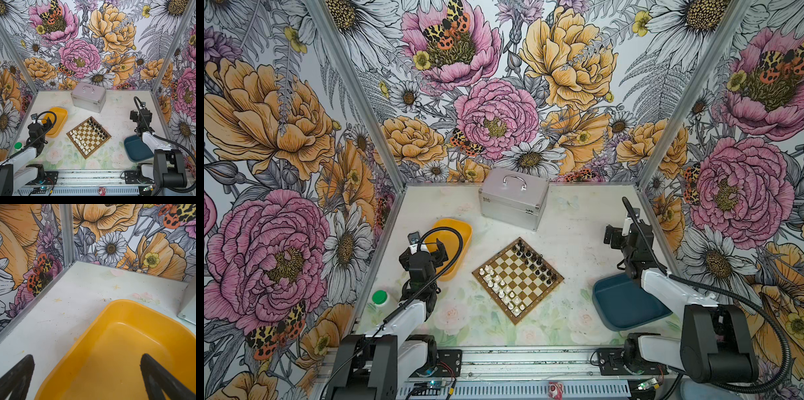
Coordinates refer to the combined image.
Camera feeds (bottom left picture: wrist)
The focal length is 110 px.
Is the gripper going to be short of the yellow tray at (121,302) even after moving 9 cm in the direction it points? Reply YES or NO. YES
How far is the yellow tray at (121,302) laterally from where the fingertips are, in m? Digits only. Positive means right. 0.074
